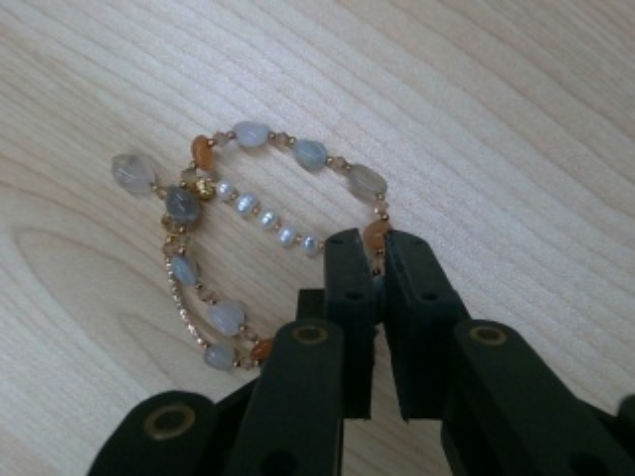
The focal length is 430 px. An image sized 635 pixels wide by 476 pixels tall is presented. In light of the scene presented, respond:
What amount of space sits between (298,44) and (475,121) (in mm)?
54

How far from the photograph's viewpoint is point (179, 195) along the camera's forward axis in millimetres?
122

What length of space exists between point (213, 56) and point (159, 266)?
0.062 metres

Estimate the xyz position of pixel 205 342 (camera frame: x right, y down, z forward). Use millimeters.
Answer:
(-31, 29, 122)

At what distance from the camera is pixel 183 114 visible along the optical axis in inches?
4.88

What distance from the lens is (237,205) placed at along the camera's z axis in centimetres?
12.2

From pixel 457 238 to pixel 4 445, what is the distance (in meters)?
0.141

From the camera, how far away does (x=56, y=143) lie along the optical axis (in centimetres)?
12.6

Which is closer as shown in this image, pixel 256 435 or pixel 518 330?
pixel 256 435

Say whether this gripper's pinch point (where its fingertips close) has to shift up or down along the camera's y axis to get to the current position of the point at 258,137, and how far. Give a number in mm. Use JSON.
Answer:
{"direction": "up", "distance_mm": 35}

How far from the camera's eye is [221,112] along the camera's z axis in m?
0.123

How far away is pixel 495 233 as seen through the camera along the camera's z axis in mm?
118

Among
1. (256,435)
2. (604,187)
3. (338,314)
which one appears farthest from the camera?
(604,187)

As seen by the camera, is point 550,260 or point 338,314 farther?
point 550,260

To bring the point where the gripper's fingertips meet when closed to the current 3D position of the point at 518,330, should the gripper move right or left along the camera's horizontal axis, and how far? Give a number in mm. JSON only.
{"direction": "right", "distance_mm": 43}

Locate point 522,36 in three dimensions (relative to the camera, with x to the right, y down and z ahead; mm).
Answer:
(58, -57, 118)

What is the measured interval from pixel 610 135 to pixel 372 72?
0.069 m

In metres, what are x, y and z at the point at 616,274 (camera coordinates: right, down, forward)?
(0.083, 0.010, 0.116)

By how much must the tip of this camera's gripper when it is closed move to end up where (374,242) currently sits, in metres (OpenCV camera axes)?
(0.002, -0.005, 0.008)

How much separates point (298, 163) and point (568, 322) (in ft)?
0.286

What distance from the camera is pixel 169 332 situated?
123 mm

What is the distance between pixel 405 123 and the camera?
120mm

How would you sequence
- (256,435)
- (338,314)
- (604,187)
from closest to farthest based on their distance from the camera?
(256,435)
(338,314)
(604,187)

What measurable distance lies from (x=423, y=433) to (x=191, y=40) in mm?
129

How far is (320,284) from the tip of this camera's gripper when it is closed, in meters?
0.017

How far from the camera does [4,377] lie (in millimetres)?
126
